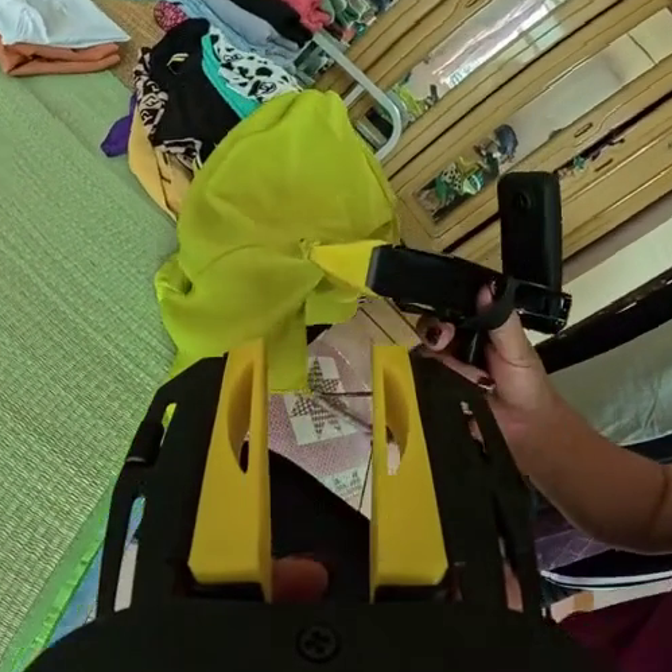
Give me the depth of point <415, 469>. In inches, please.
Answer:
approximately 3.1 inches
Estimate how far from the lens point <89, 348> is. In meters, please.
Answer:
approximately 0.349 meters
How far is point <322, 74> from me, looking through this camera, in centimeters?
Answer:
approximately 133.8 centimeters
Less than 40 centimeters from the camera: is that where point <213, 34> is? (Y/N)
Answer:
N
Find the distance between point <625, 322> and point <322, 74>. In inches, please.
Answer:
approximately 54.6 inches
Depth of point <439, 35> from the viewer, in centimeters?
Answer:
approximately 114.7 centimeters
